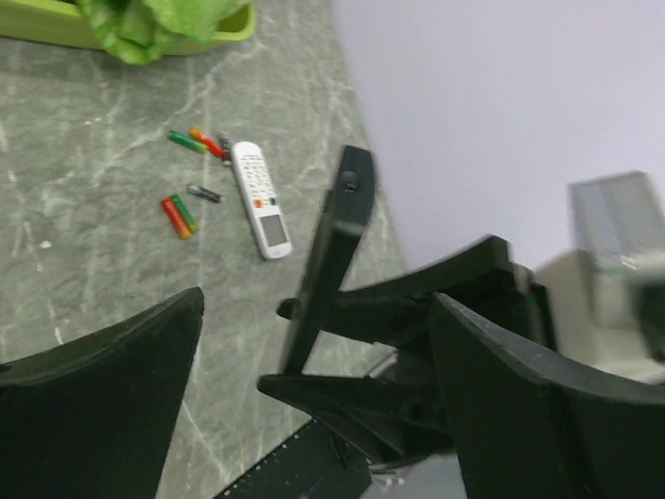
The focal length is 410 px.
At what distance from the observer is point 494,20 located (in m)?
0.675

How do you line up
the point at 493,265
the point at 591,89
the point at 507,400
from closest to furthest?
the point at 507,400 < the point at 493,265 < the point at 591,89

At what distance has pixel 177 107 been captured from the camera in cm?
44.7

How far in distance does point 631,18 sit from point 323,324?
70.6 cm

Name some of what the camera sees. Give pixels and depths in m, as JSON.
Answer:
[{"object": "batteries", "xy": [176, 216], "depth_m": 0.404}, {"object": "white remote", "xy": [260, 201], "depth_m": 0.481}]

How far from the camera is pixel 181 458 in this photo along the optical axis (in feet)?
1.172

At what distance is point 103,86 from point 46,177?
0.114 metres

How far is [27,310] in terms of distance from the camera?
0.969ft

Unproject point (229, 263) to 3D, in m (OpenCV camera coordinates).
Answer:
(-0.113, 0.013, 0.452)

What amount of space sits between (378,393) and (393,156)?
2.263 feet

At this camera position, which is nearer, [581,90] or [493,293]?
[493,293]

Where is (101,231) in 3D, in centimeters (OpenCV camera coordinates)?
(-19.9, -1.8, 35.0)

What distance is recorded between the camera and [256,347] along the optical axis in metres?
0.453

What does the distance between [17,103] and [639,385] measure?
1.381 feet

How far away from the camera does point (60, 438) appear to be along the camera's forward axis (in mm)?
73

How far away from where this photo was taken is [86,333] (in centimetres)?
32.3

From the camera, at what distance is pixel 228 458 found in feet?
1.289

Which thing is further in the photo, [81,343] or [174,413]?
[174,413]
